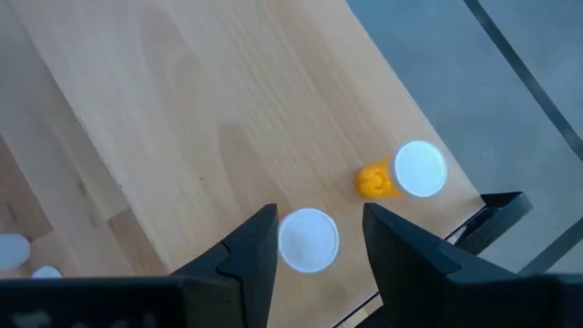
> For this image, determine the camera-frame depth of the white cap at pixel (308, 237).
12.3 cm.
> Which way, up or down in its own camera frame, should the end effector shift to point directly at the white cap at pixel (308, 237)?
Down.
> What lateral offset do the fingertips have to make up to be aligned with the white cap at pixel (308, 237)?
0.6 cm to the left.
